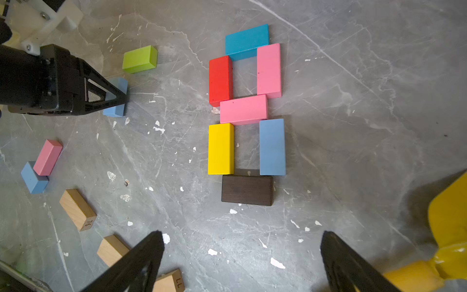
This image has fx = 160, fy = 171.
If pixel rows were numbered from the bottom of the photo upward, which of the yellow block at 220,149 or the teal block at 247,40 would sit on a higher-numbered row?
the teal block
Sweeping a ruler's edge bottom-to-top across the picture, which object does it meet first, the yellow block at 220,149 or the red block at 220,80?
the yellow block
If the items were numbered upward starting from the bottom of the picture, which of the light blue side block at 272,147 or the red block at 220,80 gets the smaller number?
the light blue side block
